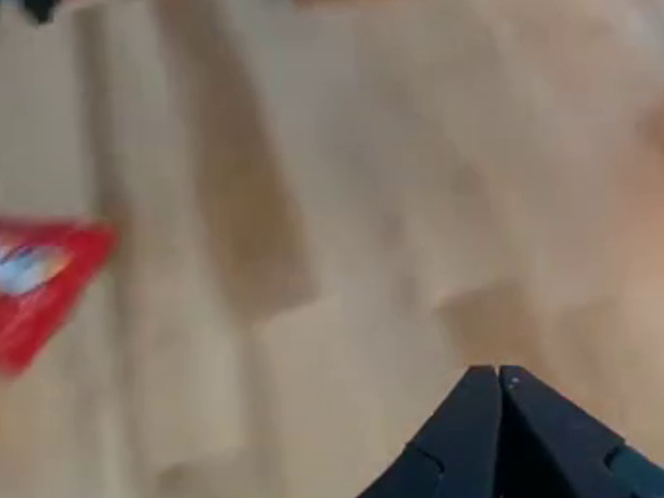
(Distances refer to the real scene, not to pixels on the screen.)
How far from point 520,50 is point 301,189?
0.145 meters

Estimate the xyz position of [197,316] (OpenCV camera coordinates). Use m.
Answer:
(-0.055, 0.028, 0.274)

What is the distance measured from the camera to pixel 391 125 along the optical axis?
1.040 ft

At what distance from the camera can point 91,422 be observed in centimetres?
25.5

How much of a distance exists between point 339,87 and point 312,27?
5.0cm

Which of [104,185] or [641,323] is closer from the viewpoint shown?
[641,323]

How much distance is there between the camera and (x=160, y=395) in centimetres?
25.7

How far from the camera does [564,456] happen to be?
67mm

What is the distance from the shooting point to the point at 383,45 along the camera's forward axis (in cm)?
34.9

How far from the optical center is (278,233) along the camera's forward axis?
0.291m

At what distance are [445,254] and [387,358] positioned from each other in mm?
55

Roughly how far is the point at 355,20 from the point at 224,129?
4.01 inches

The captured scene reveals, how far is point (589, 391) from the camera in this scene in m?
0.230

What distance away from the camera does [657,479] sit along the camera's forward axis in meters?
0.060

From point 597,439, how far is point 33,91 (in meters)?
0.358

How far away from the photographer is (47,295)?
282 millimetres

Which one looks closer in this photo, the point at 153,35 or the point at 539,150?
the point at 539,150

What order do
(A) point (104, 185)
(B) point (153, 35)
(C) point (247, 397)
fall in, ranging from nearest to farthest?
1. (C) point (247, 397)
2. (A) point (104, 185)
3. (B) point (153, 35)

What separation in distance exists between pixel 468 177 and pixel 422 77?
71mm

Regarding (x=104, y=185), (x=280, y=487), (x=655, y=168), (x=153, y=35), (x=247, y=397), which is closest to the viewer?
(x=280, y=487)

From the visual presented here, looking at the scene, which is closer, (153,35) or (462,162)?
(462,162)

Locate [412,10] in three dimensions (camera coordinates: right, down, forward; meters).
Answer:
(0.047, -0.136, 0.361)

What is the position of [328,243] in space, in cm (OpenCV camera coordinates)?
(-0.1, -0.2, 28.4)
